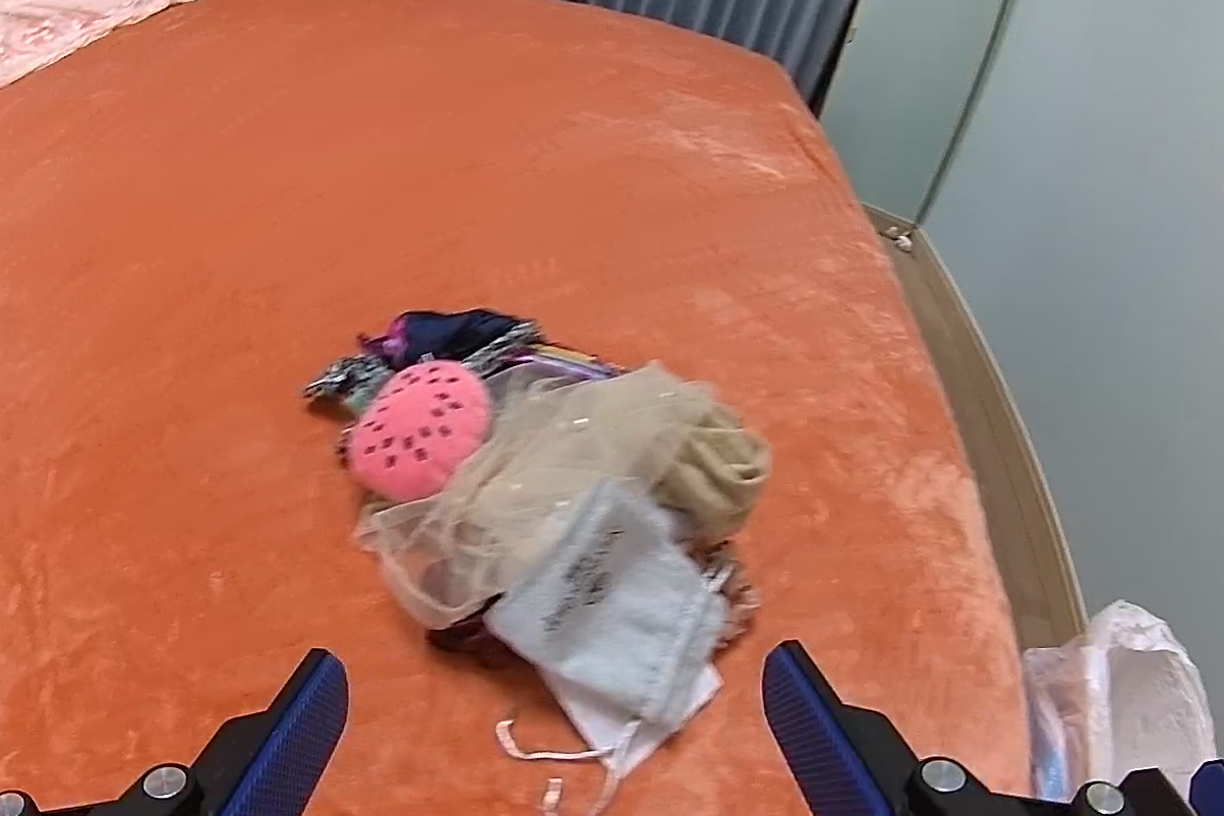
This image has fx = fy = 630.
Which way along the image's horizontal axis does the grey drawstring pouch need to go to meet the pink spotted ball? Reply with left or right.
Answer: left
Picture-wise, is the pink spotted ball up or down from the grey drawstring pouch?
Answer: up
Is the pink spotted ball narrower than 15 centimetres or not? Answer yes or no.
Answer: Yes
